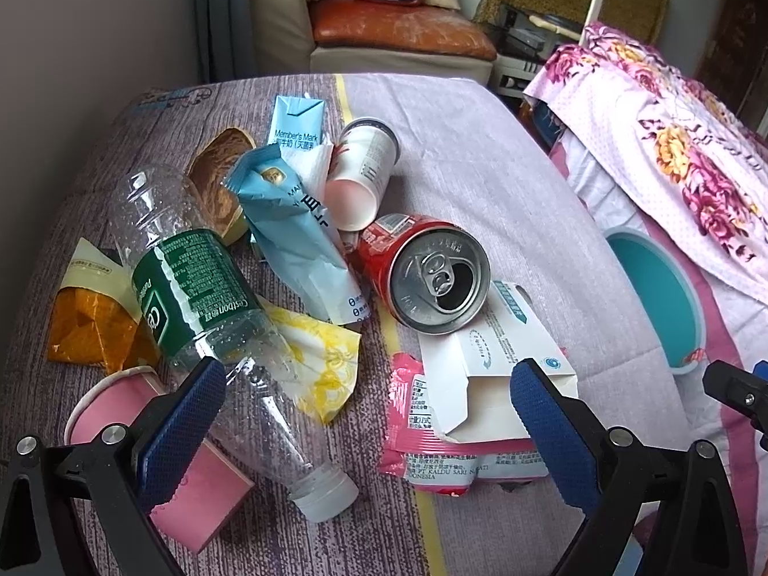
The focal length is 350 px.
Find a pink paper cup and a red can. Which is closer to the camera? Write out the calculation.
Pink paper cup: pixel (205, 496), depth ~ 11.9 cm
Red can: pixel (421, 270), depth ~ 16.4 cm
Compare the depths: 11.9 < 16.4
Closer to the camera: pink paper cup
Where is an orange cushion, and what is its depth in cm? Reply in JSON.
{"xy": [398, 29], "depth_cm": 96.7}
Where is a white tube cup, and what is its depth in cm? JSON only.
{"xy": [361, 172], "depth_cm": 23.4}
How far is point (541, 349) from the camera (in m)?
0.165
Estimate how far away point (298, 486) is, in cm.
14.8
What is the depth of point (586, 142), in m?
0.605
